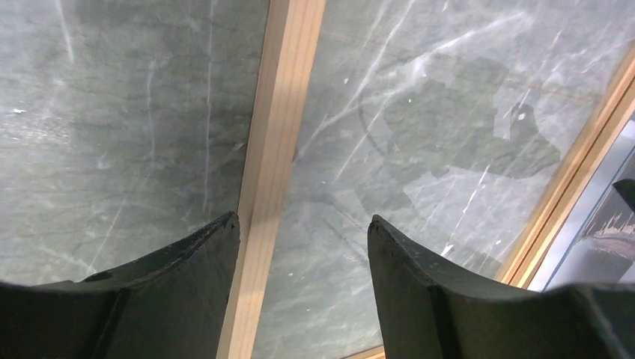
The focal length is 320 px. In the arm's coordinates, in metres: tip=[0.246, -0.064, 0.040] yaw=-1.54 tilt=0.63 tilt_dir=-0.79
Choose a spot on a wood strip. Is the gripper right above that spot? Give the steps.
Wood strip: pixel (294, 22)
Where the gripper would land: (289, 202)
Offset right in the picture ≈ 0.006 m
Offset up in the picture ≈ 0.082 m
Picture right, in the arm's axes = (cos(yaw), sin(yaw)) = (cos(-1.54), sin(-1.54)) = (0.031, -1.000)
Picture up, in the arm's axes = (-sin(yaw), cos(yaw)) = (1.000, 0.031)
Move = offset right * picture right + offset up * picture up = 0.006 * (0.031, -1.000) + 0.082 * (1.000, 0.031) = (0.082, -0.003) m
New position = tip + move = (0.246, -0.064) + (0.082, -0.003) = (0.328, -0.067) m
Length of the move = sqrt(0.082^2 + (-0.003)^2) = 0.082 m
Lined up (within 0.02 m)? 0.082 >= 0.02, so no
